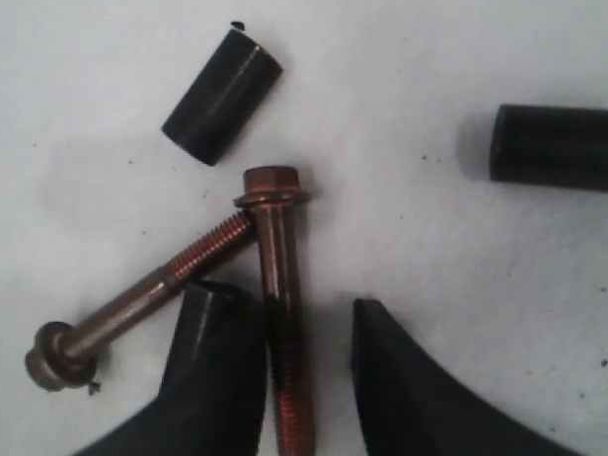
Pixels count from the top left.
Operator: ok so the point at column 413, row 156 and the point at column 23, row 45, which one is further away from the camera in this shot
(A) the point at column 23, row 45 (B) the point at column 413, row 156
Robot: (A) the point at column 23, row 45
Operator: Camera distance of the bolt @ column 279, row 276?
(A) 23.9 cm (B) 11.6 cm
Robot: (B) 11.6 cm
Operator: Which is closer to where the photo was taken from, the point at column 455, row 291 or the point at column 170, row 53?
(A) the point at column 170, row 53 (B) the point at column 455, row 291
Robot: (B) the point at column 455, row 291
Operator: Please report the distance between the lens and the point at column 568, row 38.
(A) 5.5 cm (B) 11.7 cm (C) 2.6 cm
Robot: (B) 11.7 cm
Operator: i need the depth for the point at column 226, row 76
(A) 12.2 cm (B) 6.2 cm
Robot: (A) 12.2 cm
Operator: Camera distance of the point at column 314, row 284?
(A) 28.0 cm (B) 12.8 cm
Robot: (B) 12.8 cm
